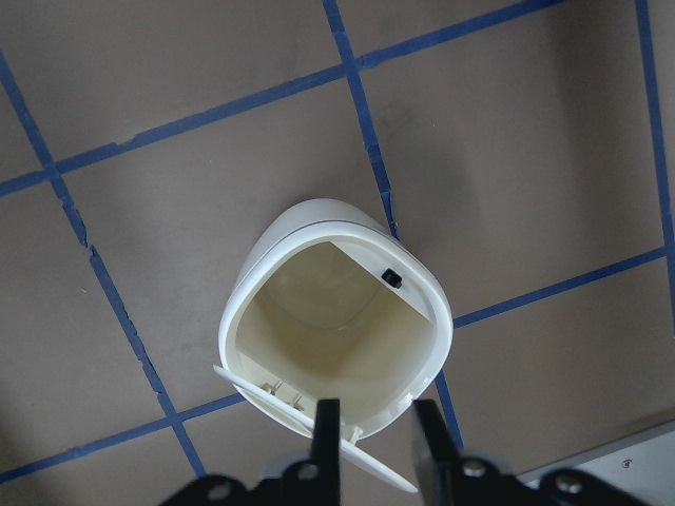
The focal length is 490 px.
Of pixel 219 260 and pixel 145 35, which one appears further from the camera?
pixel 219 260

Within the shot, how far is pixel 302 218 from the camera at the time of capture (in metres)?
0.307

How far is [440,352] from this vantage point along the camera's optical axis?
296mm

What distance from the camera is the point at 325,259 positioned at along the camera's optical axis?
1.366 feet

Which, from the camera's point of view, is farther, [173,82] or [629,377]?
[629,377]

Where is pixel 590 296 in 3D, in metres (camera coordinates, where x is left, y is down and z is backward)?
(-0.234, 0.039, -0.455)

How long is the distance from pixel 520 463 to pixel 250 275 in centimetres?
38.2

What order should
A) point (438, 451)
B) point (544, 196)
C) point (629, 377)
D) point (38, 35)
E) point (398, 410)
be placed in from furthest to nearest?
point (629, 377) → point (544, 196) → point (38, 35) → point (398, 410) → point (438, 451)

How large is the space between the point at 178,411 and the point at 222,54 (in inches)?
12.19

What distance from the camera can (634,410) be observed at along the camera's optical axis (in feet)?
1.630

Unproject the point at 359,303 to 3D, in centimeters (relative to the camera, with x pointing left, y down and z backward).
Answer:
(-1.8, 4.2, -42.8)

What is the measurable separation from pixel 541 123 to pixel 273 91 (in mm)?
220

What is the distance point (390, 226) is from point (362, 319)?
85mm

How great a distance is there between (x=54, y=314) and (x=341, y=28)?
329mm

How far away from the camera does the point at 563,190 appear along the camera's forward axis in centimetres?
42.3

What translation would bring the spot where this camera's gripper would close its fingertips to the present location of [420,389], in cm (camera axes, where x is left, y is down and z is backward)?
(-3.8, 2.5, -14.0)

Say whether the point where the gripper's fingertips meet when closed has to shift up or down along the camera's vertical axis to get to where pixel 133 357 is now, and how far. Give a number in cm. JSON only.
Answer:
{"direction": "down", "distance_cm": 3.2}

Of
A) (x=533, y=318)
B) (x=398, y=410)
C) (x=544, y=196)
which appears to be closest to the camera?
(x=398, y=410)

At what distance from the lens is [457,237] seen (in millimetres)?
426

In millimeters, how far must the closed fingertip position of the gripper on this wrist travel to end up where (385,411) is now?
149

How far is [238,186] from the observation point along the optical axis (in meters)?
0.395

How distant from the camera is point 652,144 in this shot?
0.420 m

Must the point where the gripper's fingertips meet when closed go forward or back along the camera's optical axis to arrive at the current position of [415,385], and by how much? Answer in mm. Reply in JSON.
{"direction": "forward", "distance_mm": 140}

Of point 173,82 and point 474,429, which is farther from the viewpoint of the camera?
point 474,429

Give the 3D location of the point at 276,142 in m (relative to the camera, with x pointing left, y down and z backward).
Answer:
(0.049, -0.089, -0.389)

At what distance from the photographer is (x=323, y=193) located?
0.404 m

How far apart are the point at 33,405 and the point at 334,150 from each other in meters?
0.346
